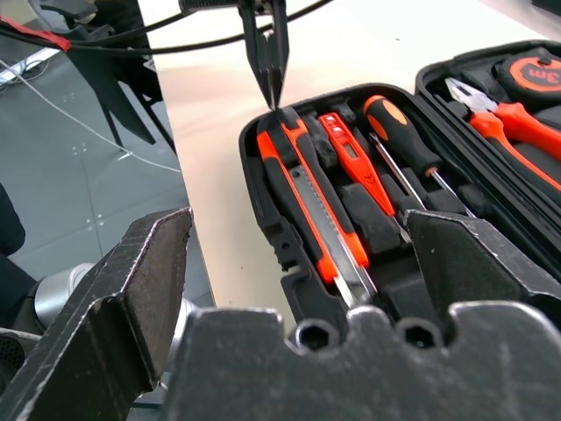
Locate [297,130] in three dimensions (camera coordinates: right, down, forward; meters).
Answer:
(0.014, -0.054, 0.251)

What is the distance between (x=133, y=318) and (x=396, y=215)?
0.594 feet

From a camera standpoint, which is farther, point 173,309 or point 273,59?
point 273,59

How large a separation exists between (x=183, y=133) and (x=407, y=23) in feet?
0.932

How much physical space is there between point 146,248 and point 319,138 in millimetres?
207

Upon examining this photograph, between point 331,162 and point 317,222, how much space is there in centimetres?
5.7

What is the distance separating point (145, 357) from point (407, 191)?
0.196 metres

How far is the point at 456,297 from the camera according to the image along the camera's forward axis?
0.077m

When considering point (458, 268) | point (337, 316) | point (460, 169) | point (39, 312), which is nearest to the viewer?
point (458, 268)

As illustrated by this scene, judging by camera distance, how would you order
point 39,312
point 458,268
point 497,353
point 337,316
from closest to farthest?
point 497,353 < point 458,268 < point 337,316 < point 39,312

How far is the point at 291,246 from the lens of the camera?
0.200m

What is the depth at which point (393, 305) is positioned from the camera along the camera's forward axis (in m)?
0.181

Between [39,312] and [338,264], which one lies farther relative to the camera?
[39,312]

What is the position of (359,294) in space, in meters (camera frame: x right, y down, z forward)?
(0.043, 0.047, 0.183)

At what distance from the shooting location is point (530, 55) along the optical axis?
286 mm

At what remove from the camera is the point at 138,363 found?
66 mm

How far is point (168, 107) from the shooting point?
0.348 m

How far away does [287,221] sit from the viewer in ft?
0.695

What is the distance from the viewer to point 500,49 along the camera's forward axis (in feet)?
0.963

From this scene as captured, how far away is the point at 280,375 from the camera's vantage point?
0.140 feet

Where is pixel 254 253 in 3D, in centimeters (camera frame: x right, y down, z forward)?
(-1.5, 3.2, 23.1)

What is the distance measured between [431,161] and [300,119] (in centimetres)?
9.6

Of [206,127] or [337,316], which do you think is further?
[206,127]
